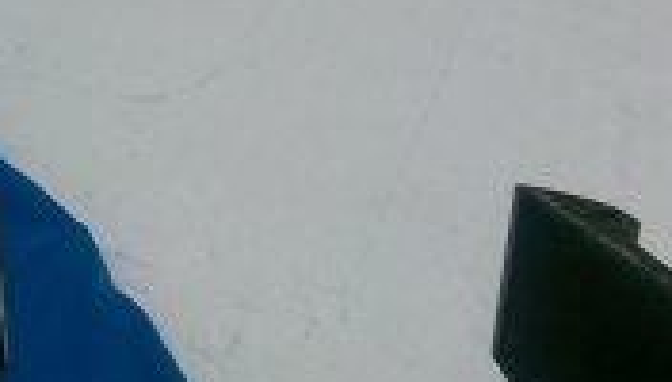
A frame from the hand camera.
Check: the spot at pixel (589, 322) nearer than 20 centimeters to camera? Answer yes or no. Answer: Yes.
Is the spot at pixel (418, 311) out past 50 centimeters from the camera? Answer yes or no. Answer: No.
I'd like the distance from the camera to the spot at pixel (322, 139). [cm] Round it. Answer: 28 centimeters.
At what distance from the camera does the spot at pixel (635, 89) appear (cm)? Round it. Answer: 31 centimeters.
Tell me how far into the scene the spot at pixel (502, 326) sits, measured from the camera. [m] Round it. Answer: 0.12 meters.
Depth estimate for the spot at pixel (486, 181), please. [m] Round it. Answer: 0.27 meters.
